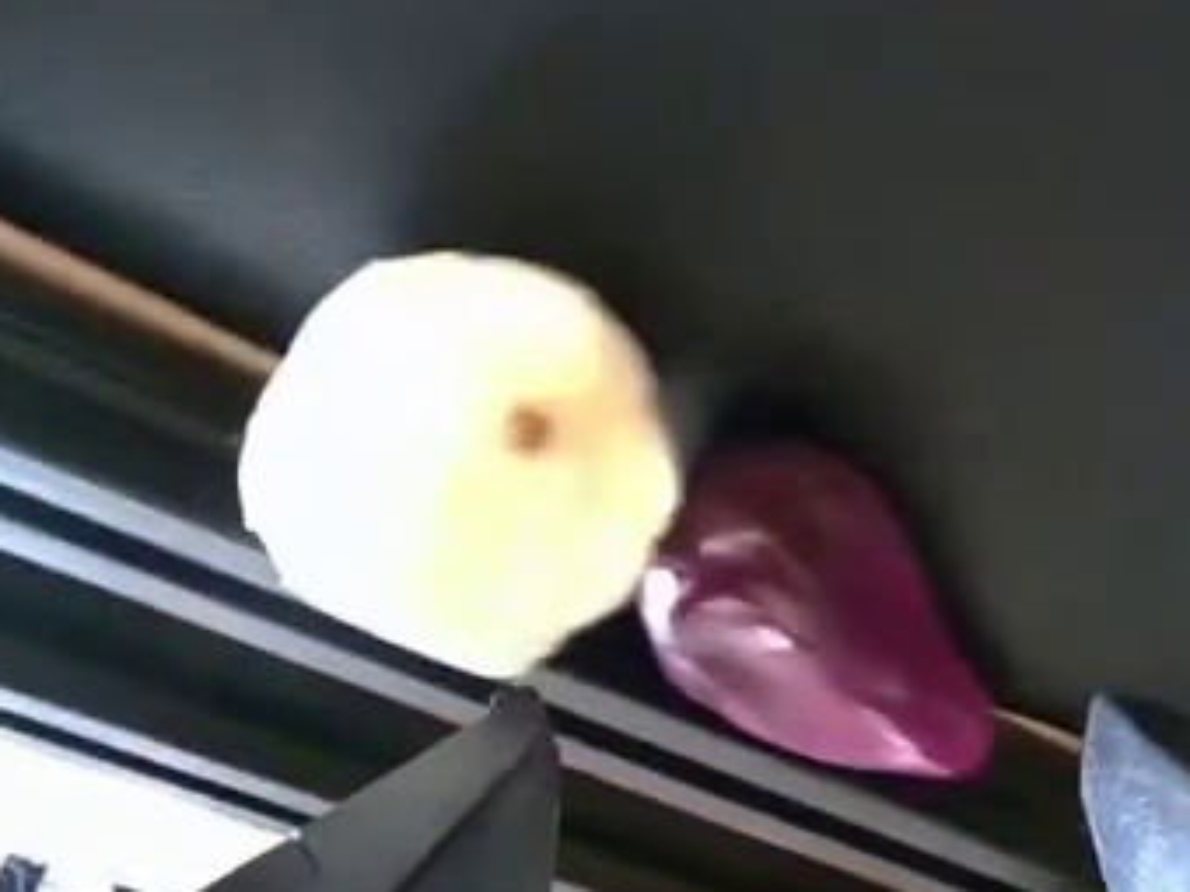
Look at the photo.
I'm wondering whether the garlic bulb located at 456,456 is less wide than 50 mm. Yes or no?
Yes

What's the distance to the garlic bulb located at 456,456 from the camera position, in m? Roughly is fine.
0.10 m

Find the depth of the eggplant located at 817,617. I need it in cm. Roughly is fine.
13 cm

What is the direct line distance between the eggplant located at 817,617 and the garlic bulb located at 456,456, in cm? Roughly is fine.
4 cm

